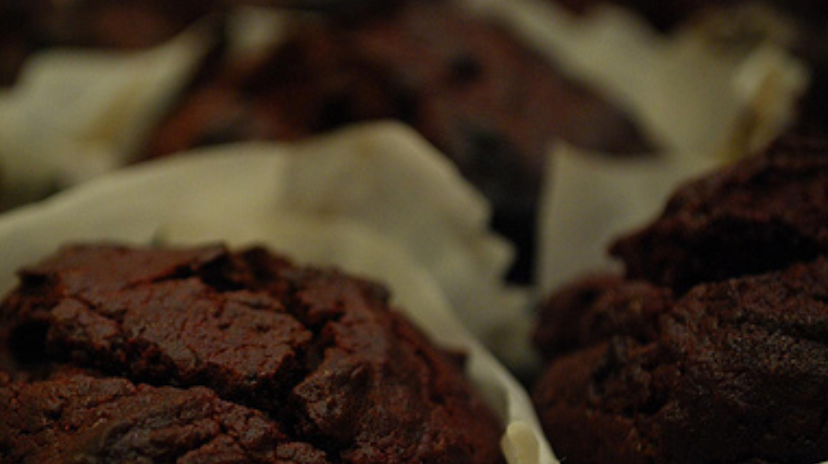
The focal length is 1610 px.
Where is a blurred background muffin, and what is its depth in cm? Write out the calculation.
Pixel: (410, 90)
Opposite edges: (197, 77), (641, 129)
Apparent size = sqrt((641 - 197)**2 + (129 - 77)**2) = 447 px
Actual size ~ 7.1 cm
Depth = focal length * actual size / apparent size = 1610 * 7.1 / 447 = 25.6 cm
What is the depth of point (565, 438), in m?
0.196
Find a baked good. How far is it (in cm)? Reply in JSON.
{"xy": [197, 414], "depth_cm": 17.2}
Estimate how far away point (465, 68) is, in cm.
25.7
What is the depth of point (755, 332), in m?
0.181
